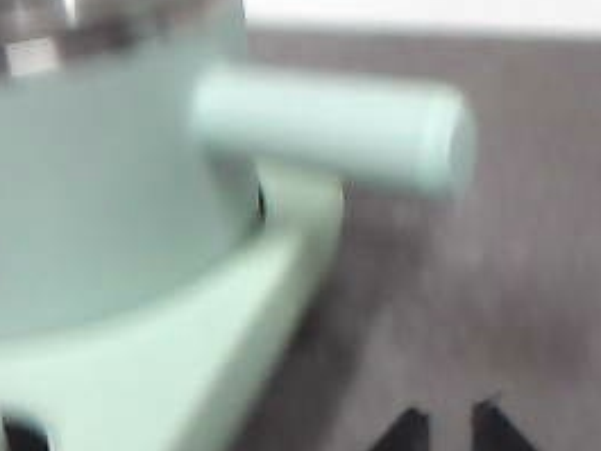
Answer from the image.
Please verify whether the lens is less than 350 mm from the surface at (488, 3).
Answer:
no
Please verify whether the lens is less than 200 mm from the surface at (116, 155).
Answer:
no
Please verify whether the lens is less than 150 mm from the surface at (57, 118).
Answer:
no
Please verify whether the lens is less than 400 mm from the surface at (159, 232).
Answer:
yes
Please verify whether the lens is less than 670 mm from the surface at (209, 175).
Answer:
yes
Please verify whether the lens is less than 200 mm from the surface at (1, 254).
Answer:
no
